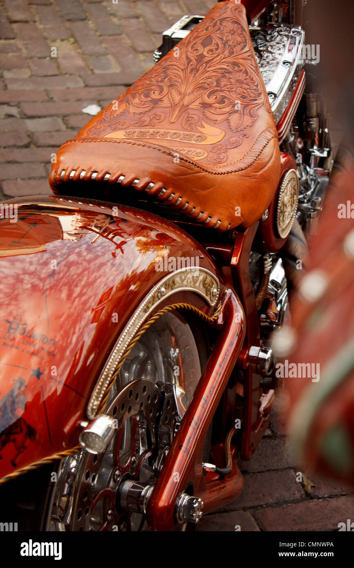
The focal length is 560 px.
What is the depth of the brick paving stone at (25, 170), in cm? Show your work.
Edges: (0, 172), (44, 170)
True span ≈ 27.7 cm
Span in the image = √((44 - 0)² + (172 - 170)²) = 44 px
Distance from the camera = focal length · true span / span in the image = 560 · 27.7 / 44 = 352.5 cm
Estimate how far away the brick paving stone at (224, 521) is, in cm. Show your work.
Edges: (196, 528), (258, 527)
True span ≈ 21.2 cm
Span in the image = √((258 - 196)² + (528 - 527)²) = 62 px
Distance from the camera = focal length · true span / span in the image = 560 · 21.2 / 62 = 191.5 cm
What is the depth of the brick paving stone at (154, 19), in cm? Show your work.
Edges: (137, 0), (159, 33)
True span ≈ 36.0 cm
Span in the image = √((159 - 137)² + (33 - 0)²) = 40 px
Distance from the camera = focal length · true span / span in the image = 560 · 36.0 / 40 = 504.0 cm
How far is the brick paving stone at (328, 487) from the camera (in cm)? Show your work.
Edges: (301, 479), (353, 495)
True span ≈ 19.9 cm
Span in the image = √((353 - 301)² + (495 - 479)²) = 54 px
Distance from the camera = focal length · true span / span in the image = 560 · 19.9 / 54 = 206.4 cm
